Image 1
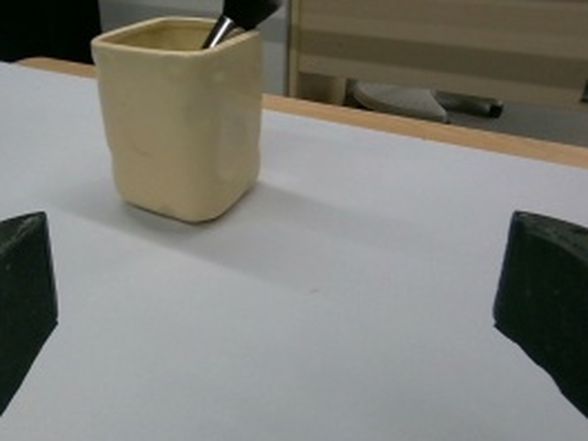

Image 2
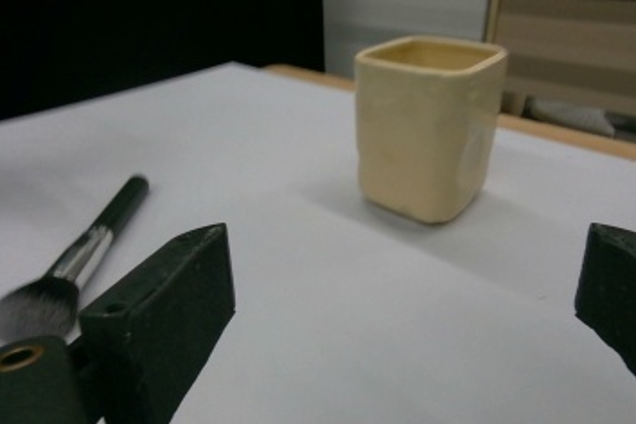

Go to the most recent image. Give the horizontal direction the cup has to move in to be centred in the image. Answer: left
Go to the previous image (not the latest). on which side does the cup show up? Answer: left
